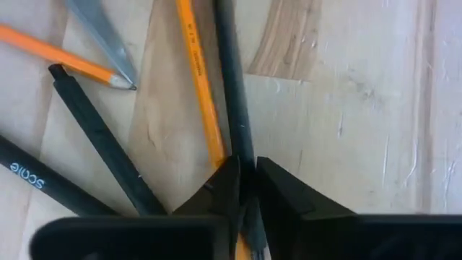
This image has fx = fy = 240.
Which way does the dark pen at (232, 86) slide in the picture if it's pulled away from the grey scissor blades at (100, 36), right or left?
Right
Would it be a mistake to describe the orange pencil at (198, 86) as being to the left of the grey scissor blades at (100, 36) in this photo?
Yes
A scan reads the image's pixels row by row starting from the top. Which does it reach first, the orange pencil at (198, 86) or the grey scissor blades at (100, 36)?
The grey scissor blades
